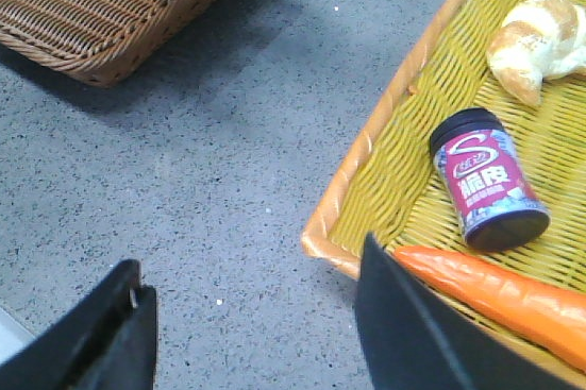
Measuring x from the photo's centre, increasing to the left, is the carrot's horizontal error positive or negative?
Answer:
negative
If a tag for the gripper must sit beside it facing away from the croissant, should it go on the gripper's right or left side?
Answer:
left
